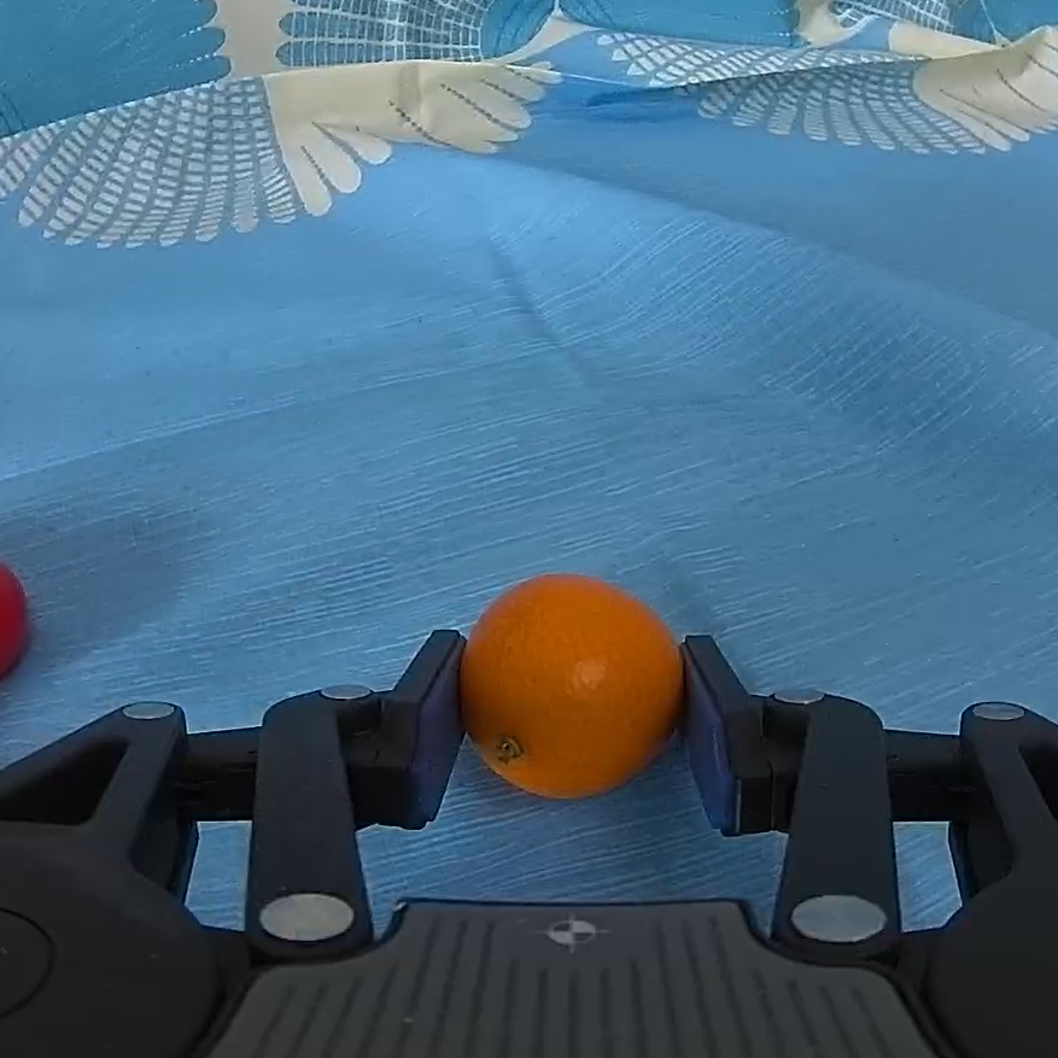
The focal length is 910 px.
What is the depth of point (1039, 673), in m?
0.157
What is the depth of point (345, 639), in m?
0.170
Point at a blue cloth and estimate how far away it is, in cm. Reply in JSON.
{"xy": [706, 381], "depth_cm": 22.9}
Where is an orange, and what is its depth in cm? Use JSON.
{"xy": [571, 684], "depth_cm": 12.0}
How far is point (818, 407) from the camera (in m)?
0.220
